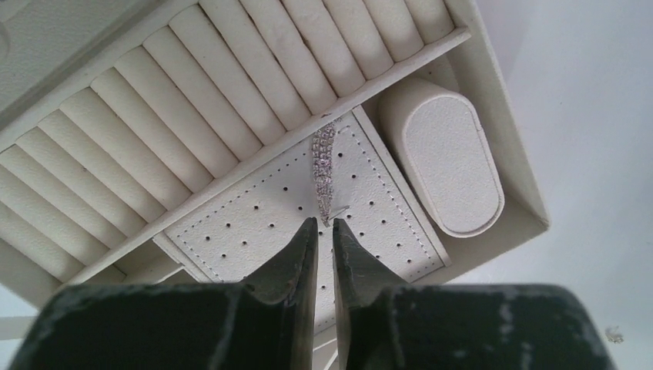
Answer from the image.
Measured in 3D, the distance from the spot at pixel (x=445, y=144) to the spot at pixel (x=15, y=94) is 159 millimetres.
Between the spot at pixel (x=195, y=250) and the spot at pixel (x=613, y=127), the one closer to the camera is the spot at pixel (x=195, y=250).
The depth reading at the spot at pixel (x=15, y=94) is 115 millimetres.
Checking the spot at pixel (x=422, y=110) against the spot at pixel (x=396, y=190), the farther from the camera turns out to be the spot at pixel (x=396, y=190).
